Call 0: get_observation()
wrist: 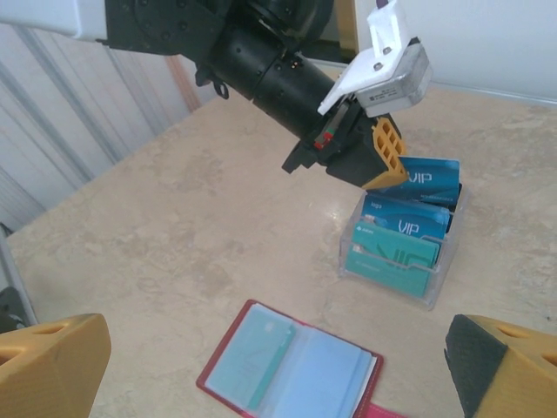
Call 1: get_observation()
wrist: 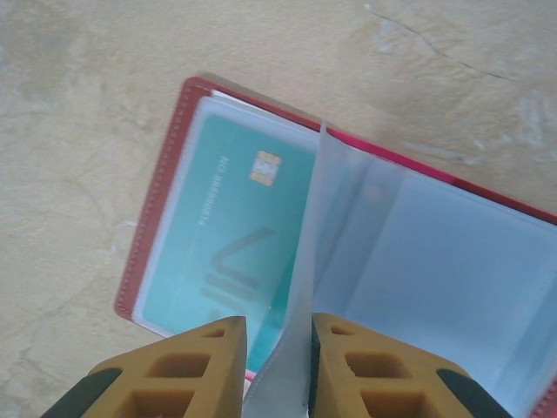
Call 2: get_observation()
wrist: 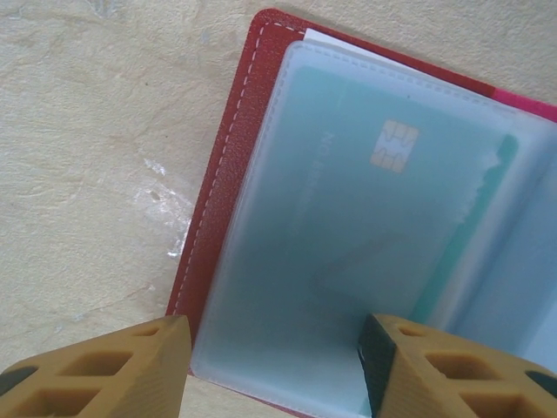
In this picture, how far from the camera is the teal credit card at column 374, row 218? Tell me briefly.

About 8.4 centimeters.

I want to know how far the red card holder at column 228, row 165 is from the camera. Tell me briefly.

Approximately 9.2 centimeters.

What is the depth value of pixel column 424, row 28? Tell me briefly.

Its depth is about 8.0 centimeters.

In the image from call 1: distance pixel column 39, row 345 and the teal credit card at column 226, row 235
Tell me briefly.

About 12.2 centimeters apart.

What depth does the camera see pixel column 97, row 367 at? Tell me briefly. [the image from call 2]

Roughly 7.3 centimeters from the viewpoint.

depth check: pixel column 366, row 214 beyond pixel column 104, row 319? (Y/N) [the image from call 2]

N

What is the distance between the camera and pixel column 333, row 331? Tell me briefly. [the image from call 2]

Depth: 9.3 centimeters.

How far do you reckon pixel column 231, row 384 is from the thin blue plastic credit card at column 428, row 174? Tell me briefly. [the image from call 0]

It's about 27.2 centimeters.

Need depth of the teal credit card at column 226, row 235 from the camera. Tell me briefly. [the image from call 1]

Roughly 13.0 centimeters from the viewpoint.

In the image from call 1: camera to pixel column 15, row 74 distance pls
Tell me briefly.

I'd say 15.6 centimeters.

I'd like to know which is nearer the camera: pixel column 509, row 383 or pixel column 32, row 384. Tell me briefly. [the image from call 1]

It looks like pixel column 509, row 383 is nearer.

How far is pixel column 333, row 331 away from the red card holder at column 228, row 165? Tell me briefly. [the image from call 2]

I'd say 5.3 centimeters.

